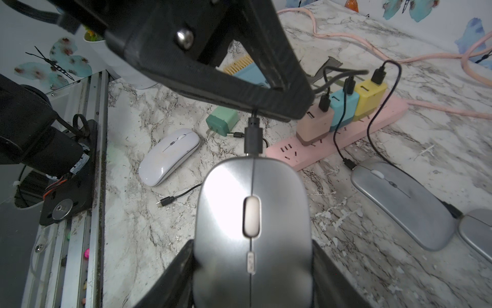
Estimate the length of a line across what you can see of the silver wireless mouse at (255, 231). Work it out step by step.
Real size: about 5.0 cm
Edge pixels: (195, 232), (310, 231)
Apparent size = sqrt((310 - 195)^2 + (232 - 231)^2) = 115 px
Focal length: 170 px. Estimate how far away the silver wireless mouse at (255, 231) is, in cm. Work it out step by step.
Distance = focal length * real size / apparent size = 170 * 5.0 / 115 = 7.4 cm
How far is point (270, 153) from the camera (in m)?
0.251
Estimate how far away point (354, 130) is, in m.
0.252
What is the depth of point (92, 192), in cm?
28.4
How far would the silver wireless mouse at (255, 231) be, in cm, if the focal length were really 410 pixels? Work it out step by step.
Distance = focal length * real size / apparent size = 410 * 5.0 / 115 = 17.8 cm
